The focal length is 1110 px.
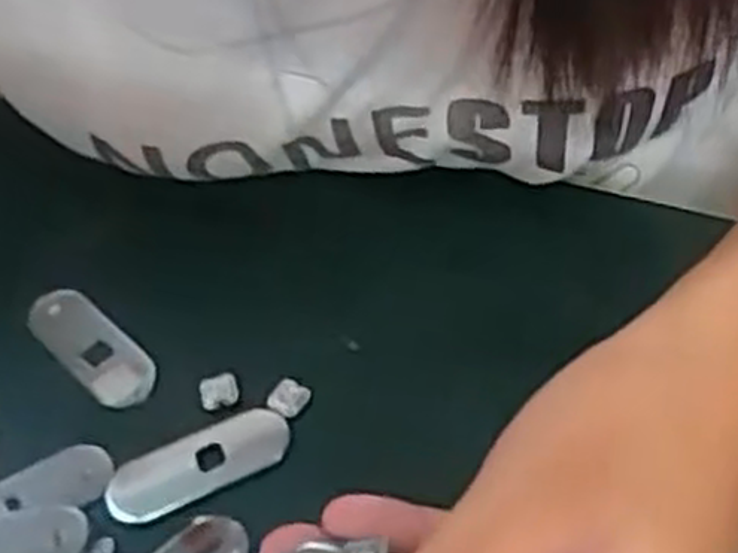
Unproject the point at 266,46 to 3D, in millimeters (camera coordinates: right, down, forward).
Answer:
(-27, -61, 297)

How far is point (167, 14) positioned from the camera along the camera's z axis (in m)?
0.29

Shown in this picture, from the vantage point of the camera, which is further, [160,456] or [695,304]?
[160,456]

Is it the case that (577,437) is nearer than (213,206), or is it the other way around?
(577,437)

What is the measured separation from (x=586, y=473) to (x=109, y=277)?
196 mm

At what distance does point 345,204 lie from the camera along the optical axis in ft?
1.23

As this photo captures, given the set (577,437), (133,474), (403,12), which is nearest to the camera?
(577,437)

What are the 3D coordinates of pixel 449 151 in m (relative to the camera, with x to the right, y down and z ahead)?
(0.025, -0.039, 0.342)

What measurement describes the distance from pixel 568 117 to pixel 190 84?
10.7cm

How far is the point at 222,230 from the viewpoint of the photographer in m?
0.38

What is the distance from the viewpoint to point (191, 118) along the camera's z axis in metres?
0.32

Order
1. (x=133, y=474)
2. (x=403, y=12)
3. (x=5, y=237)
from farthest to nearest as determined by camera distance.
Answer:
1. (x=5, y=237)
2. (x=133, y=474)
3. (x=403, y=12)

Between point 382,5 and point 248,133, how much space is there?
6.3cm

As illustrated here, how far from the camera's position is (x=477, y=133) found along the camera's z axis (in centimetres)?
32.5

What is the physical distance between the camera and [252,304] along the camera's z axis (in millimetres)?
368

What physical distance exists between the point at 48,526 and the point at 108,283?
85 millimetres

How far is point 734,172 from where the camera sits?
1.295 ft

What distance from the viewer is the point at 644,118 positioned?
324 mm

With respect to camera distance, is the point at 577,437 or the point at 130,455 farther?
the point at 130,455

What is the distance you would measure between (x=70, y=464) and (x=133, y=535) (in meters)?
0.03

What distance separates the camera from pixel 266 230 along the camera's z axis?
376 millimetres

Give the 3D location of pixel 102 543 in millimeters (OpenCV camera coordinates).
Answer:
(-70, 70, 309)

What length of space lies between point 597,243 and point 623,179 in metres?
0.04
